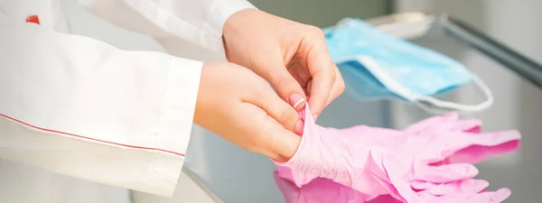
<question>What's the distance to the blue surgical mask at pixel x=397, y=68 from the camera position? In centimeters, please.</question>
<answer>Relative to the camera, the blue surgical mask at pixel x=397, y=68 sits at a depth of 88.0 cm.</answer>
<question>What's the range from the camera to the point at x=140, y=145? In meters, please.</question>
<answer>From the lens, the point at x=140, y=145 is about 0.541 m away.</answer>
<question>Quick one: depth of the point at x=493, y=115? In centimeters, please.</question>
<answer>From where the picture was taken, the point at x=493, y=115 is about 76.1 cm away.</answer>
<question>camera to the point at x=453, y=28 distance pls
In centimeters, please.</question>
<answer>From the viewpoint of this photo, the point at x=453, y=28 is 98.9 cm away.</answer>
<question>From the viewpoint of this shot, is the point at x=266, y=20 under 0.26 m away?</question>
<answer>No.</answer>
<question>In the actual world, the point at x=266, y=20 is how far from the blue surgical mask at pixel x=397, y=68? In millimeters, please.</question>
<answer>The point at x=266, y=20 and the blue surgical mask at pixel x=397, y=68 are 260 mm apart.</answer>
